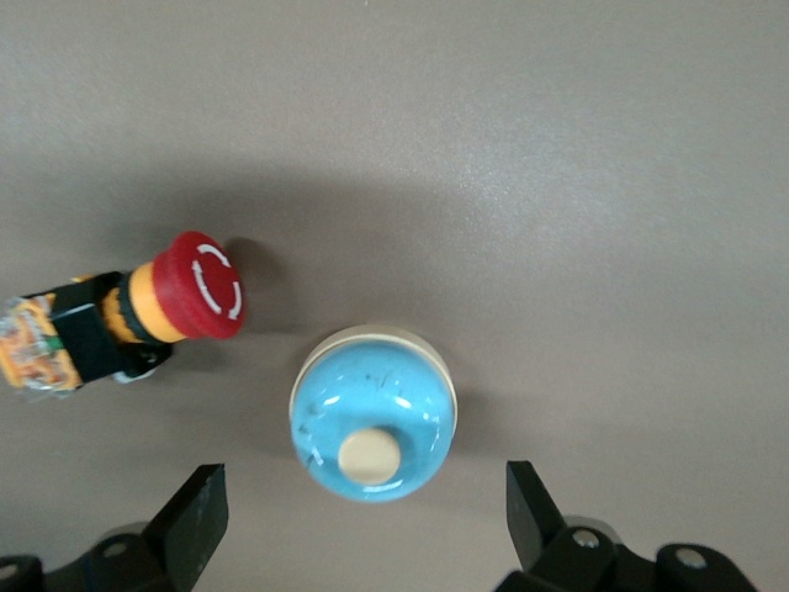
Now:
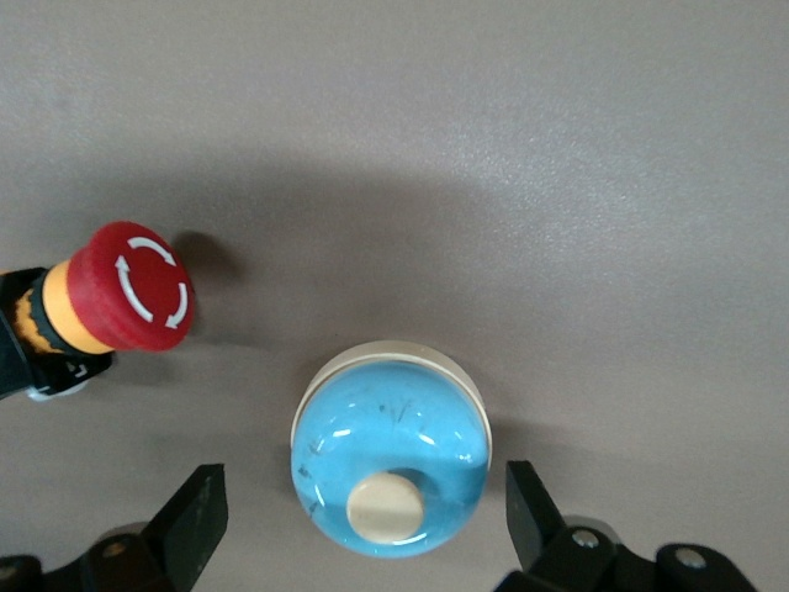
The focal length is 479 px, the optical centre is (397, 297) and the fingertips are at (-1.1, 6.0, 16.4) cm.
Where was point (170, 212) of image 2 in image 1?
[222, 222]
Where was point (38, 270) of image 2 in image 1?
[115, 274]
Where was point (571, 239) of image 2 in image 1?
[558, 239]
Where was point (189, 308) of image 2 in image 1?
[242, 303]
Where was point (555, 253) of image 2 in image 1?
[545, 250]
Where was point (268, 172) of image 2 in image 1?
[305, 186]
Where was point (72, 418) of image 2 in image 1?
[135, 401]
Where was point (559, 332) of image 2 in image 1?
[549, 315]
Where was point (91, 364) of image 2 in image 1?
[159, 353]
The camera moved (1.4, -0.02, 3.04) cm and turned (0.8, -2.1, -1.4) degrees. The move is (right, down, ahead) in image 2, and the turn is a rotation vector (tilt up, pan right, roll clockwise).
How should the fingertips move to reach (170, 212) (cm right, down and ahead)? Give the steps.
In image 1: (222, 222)
Lens distortion: small
Corrected for the turn = (222, 222) rotated by (-0.8, 2.1, 1.4) degrees = (244, 226)
Shift in x = 244 - 170 = 74 px
Pixels from centre = 244 - 397 = -153 px
Depth = (focal length × move right - pixels from centre × move ahead) / shift = (479 × 1.4 - (-153) × 3.04) / 74 = (670.6 - (-465.12)) / 74 = 1135.72 / 74 = 15.3 cm
Right of the camera = (x - centre x) × depth / focal length = (170 - 397) × 15.3 / 479 = -7.3 cm
Down from the camera = (y - centre y) × depth / focal length = (212 - 297) × 15.3 / 479 = -2.7 cm
Offset = (right, down, depth) - fingertips = (-7.3, -2.7, 15.3) - (-1.1, 6.0, 16.4) = (-6.2, -8.7, -1.1) cm
Is that point where the fingertips would close? no
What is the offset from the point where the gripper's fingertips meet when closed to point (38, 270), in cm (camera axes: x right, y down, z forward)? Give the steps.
In image 1: (115, 274)
Lens distortion: small
Corrected for the turn = (115, 274) rotated by (-0.8, 2.1, 1.4) degrees = (139, 275)
Shift in x = 139 - 38 = 101 px
Pixels from centre = 139 - 397 = -258 px
Depth = (focal length × move right - pixels from centre × move ahead) / shift = (479 × 1.4 - (-258) × 3.04) / 101 = (670.6 - (-784.32)) / 101 = 1454.92 / 101 = 14.4 cm
Right of the camera = (x - centre x) × depth / focal length = (38 - 397) × 14.4 / 479 = -10.8 cm
Down from the camera = (y - centre y) × depth / focal length = (270 - 297) × 14.4 / 479 = -0.8 cm
Offset = (right, down, depth) - fingertips = (-10.8, -0.8, 14.4) - (-1.1, 6.0, 16.4) = (-9.7, -6.8, -2.0) cm
Is that point where the fingertips would close? no
